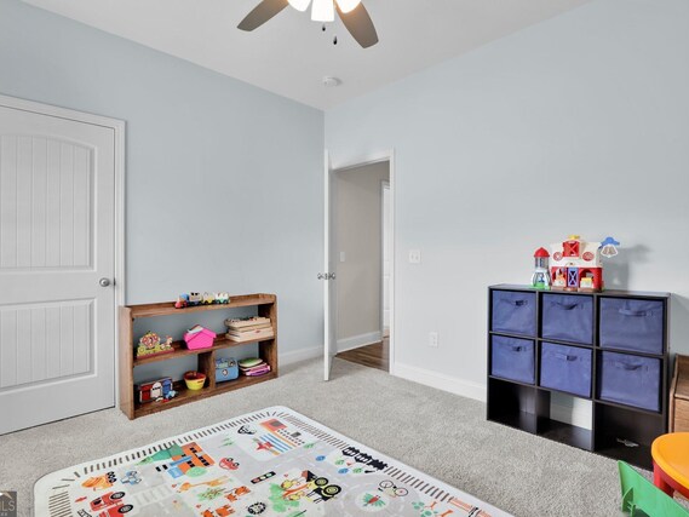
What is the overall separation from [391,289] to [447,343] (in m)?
0.68

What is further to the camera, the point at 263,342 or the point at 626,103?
the point at 263,342

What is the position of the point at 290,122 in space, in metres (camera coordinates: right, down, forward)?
(-0.55, -1.35, 3.90)

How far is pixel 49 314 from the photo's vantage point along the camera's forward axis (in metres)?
2.46

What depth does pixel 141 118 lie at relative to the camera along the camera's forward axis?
286cm

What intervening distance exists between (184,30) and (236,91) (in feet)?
2.61

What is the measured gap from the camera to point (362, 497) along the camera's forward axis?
1.77 m

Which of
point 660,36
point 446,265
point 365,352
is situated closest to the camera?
point 660,36

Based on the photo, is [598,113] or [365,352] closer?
[598,113]

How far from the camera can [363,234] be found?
4.71 m

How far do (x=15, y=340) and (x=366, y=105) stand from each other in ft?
10.9

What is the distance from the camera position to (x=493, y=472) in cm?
201

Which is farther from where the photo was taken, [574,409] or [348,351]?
[348,351]

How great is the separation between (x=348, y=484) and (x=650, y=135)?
251cm

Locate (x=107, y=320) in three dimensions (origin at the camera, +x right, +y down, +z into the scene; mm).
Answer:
(-1680, 436, 2703)

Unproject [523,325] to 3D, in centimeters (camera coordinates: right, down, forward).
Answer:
(111, 41, 250)

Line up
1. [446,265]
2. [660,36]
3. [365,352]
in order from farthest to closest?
1. [365,352]
2. [446,265]
3. [660,36]

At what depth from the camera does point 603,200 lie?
2464 millimetres

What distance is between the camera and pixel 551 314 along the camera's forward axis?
2.39m

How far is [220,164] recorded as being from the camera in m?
3.34

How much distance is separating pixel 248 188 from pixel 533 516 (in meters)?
3.04

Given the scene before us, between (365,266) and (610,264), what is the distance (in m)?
2.70

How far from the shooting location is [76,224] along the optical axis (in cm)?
256
